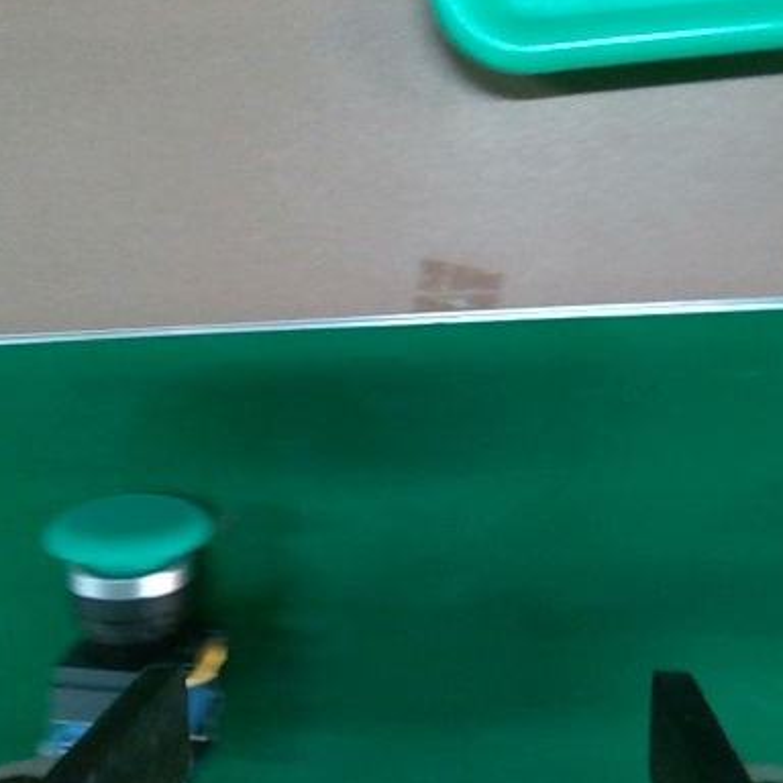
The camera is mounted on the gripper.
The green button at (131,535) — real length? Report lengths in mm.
42

